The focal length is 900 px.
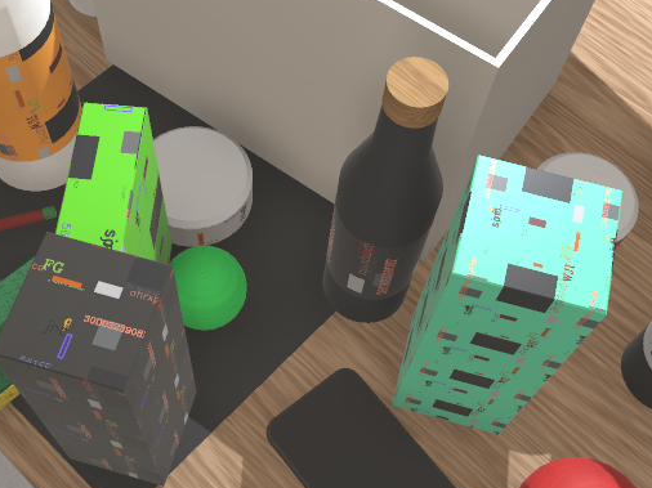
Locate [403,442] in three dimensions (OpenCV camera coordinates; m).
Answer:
(0.051, 0.129, 0.580)

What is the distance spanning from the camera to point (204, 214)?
61.6 centimetres

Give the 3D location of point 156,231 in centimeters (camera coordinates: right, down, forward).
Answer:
(-10.7, -0.8, 56.3)

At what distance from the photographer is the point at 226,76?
622 mm

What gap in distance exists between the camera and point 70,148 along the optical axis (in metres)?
0.635

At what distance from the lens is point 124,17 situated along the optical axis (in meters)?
0.645

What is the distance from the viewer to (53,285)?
41.3 cm

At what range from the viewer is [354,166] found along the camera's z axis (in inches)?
19.56

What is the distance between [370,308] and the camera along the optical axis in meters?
0.602

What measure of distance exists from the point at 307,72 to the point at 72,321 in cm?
23.4

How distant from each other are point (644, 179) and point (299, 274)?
279 millimetres

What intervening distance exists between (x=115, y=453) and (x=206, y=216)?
17.8 cm

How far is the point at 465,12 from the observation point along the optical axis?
72.8cm

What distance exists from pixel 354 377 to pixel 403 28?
0.778 feet
